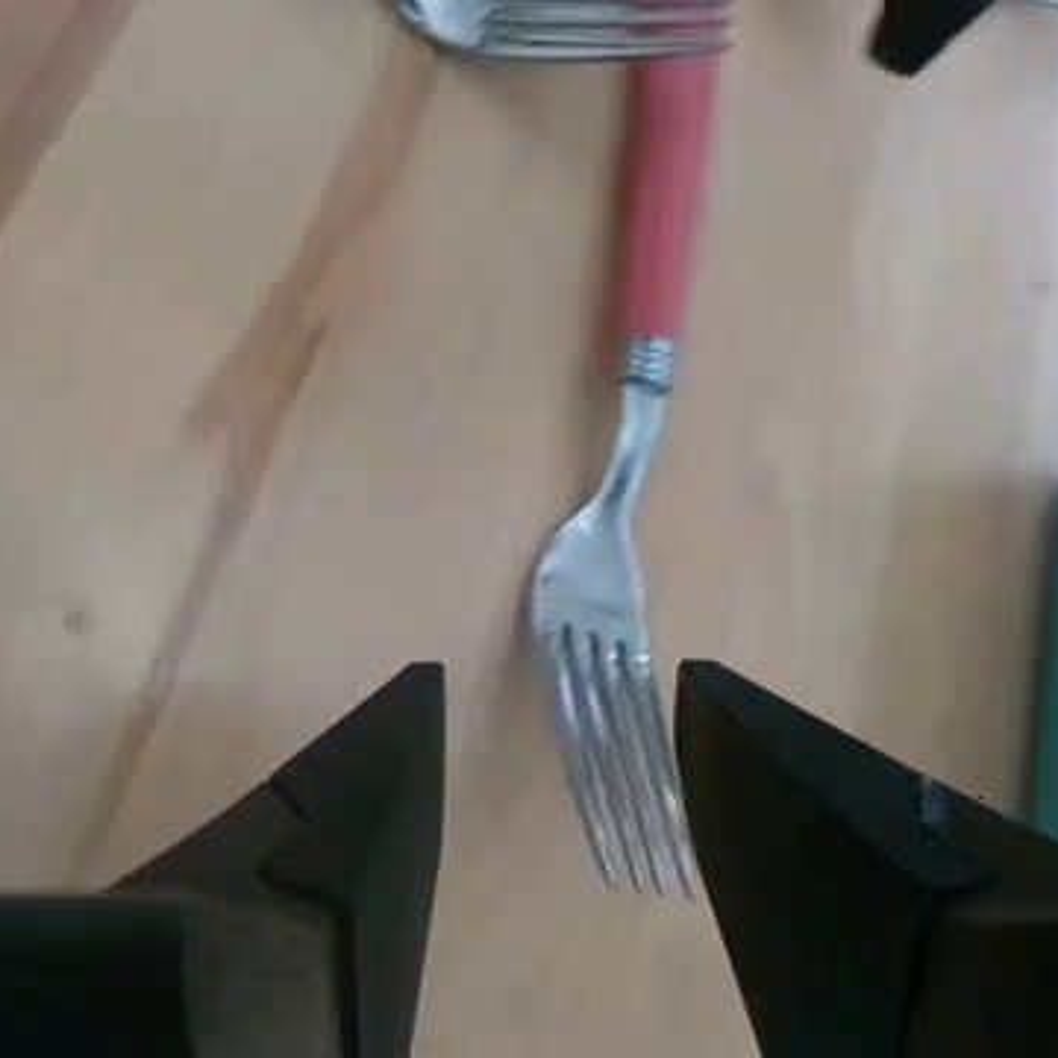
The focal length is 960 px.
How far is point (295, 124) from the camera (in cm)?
15.6
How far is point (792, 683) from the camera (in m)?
0.191
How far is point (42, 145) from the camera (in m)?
0.134
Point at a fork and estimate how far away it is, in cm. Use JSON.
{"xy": [589, 615], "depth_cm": 16.7}
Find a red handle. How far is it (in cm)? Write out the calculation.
Location: (674, 83)
Edge pixels: (627, 193), (703, 199)
Size in the image = sqrt((703 - 627)^2 + (199 - 193)^2) = 76 px
Actual size ≈ 1.6 cm
Depth = focal length * actual size / size in the image = 960 * 1.6 / 76 = 20.2 cm
